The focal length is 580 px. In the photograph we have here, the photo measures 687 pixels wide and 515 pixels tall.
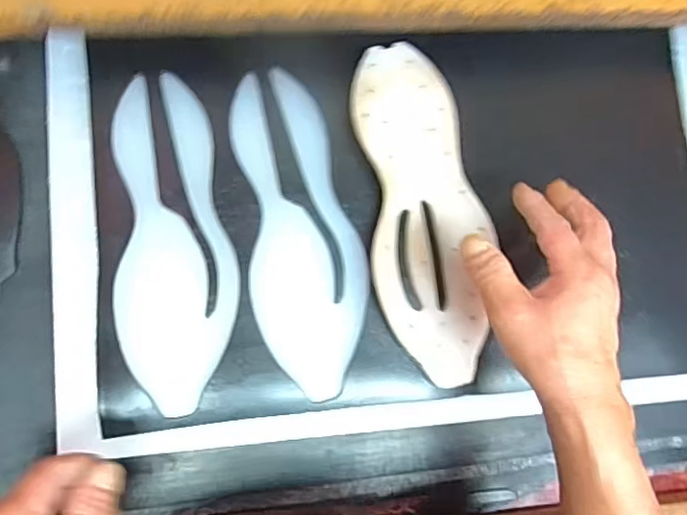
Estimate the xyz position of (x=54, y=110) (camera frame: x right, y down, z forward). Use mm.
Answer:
(-236, -120, 460)

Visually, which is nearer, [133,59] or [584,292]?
[584,292]

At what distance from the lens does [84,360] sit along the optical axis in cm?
44.2

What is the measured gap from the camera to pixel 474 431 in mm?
525

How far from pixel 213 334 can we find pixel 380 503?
0.205 metres

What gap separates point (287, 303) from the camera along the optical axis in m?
0.477

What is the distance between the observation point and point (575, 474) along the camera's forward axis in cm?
36.8

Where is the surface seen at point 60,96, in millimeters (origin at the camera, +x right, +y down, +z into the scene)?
(-232, -132, 461)

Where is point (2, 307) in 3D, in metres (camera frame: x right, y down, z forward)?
(-0.282, 0.042, 0.462)

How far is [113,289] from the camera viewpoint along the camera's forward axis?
0.454 meters

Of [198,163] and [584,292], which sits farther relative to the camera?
[198,163]

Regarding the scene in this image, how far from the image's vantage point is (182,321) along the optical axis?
46.0cm

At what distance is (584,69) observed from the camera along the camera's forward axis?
0.666 meters

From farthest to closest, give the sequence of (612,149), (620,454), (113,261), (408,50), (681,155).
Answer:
1. (612,149)
2. (681,155)
3. (408,50)
4. (113,261)
5. (620,454)

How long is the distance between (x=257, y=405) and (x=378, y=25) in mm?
318

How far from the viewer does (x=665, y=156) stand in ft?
1.929

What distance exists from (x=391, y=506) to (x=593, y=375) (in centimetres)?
22.5

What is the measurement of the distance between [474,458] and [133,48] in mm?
457

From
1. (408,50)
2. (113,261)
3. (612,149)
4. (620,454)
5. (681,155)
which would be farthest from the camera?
(612,149)

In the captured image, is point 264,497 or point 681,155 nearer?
point 264,497

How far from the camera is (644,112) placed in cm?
61.0

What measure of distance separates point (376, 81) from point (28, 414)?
400 mm

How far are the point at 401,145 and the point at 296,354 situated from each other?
191 millimetres
